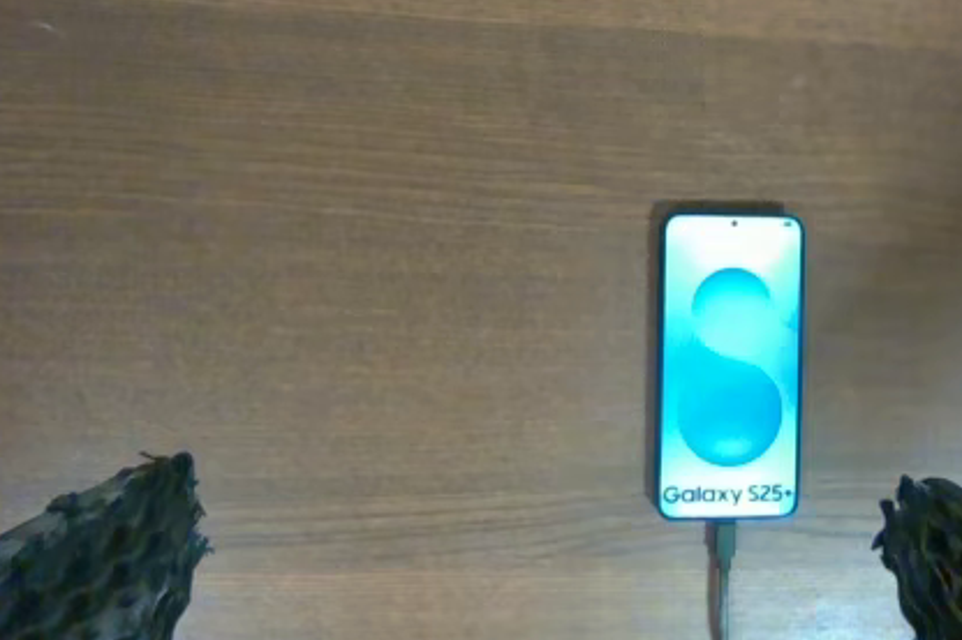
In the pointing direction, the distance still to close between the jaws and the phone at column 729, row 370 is 25.0 cm.
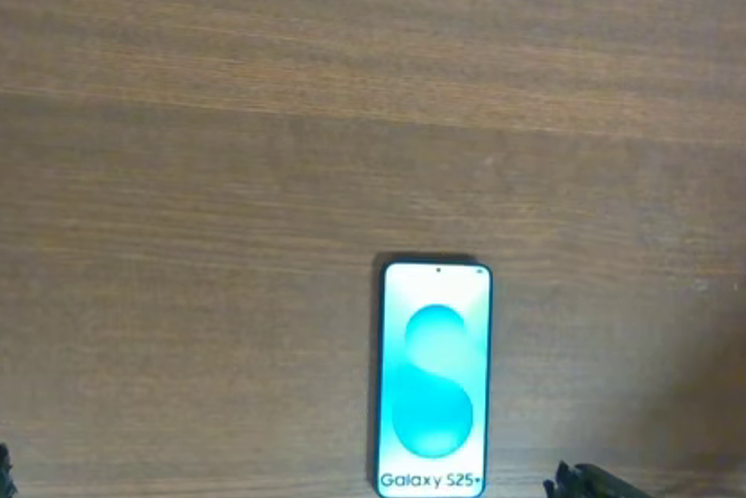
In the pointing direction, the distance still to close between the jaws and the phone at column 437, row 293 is 27.7 cm.
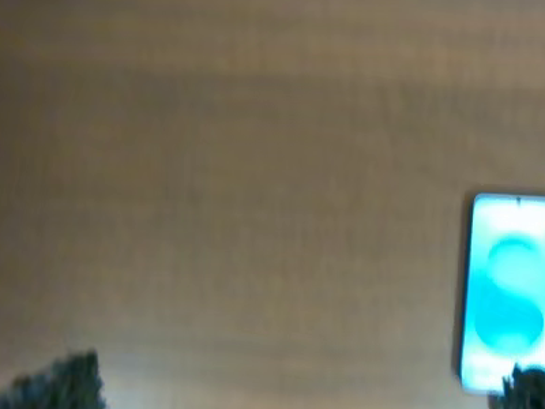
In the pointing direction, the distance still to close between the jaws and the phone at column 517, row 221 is 25.6 cm.
